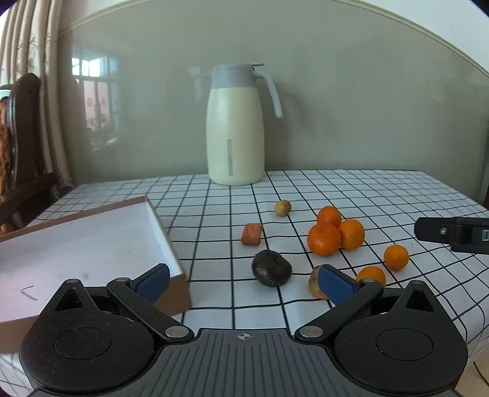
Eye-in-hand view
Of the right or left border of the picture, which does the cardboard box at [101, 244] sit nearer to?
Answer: left
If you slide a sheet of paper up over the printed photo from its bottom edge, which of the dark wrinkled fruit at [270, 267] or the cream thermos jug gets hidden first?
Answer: the dark wrinkled fruit
